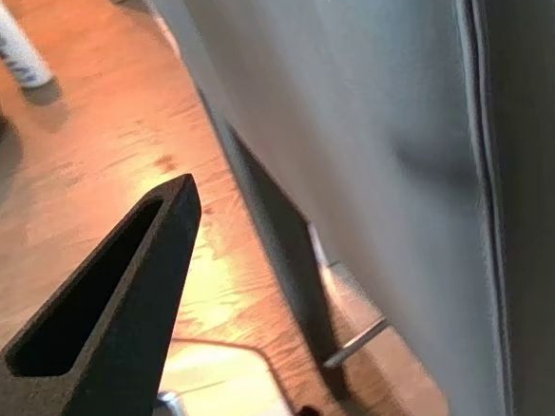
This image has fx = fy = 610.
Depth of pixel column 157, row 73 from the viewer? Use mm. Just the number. 1500
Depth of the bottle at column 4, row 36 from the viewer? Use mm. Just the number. 1632
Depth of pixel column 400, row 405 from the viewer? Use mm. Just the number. 772
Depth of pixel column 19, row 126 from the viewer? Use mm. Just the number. 1561
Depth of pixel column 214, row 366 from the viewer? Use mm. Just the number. 651
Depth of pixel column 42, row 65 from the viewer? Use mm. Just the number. 1685
